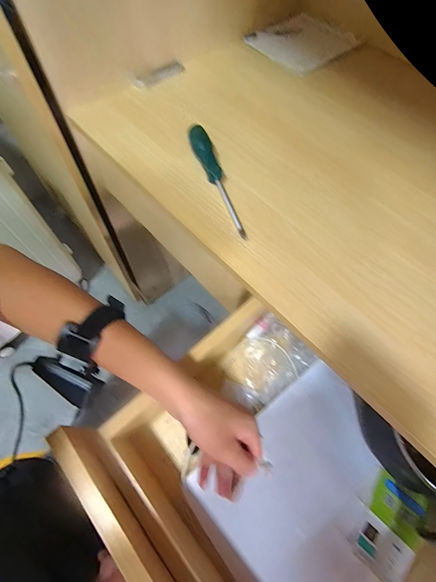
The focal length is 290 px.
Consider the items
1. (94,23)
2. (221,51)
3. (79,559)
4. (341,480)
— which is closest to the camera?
(79,559)

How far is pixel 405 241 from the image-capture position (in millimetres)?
366

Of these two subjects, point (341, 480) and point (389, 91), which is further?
point (389, 91)

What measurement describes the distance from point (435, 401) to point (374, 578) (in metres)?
0.216

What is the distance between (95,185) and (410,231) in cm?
58.5

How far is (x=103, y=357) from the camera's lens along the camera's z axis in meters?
0.274

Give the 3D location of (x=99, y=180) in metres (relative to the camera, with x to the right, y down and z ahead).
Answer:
(-0.247, -0.231, 0.601)

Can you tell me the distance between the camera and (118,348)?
0.277 metres

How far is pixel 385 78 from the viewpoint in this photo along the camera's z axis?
51.8 centimetres

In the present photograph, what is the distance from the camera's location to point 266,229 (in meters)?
0.363

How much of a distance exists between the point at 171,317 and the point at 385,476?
43.2 cm

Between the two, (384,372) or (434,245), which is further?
(434,245)

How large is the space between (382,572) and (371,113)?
0.629 m

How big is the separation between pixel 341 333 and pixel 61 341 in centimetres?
28.6

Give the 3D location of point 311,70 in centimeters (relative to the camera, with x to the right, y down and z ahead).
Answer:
(17.2, -40.7, 53.0)

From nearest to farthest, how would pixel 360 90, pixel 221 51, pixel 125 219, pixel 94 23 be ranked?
pixel 94 23, pixel 360 90, pixel 221 51, pixel 125 219

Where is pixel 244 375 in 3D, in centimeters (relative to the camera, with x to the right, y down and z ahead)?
(3.8, 12.3, 42.0)

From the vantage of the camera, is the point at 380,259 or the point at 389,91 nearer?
the point at 380,259

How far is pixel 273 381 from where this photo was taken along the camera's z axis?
0.406 meters

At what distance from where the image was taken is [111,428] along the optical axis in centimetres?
31.6

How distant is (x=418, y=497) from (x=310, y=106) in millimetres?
593

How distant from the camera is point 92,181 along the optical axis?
607mm

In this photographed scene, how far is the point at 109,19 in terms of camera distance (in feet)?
1.430
